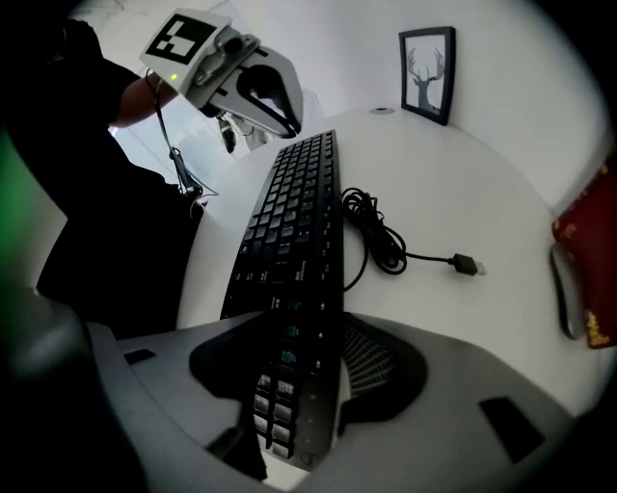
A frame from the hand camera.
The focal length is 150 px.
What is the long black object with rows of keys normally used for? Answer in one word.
Typing
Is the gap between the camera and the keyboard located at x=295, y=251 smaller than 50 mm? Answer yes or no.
no
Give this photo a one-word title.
Keyboard
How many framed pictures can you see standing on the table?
There is one framed picture on the table.
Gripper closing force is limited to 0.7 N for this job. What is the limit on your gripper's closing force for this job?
The closing force is limited to 0.7 N.
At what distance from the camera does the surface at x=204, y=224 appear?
285 mm
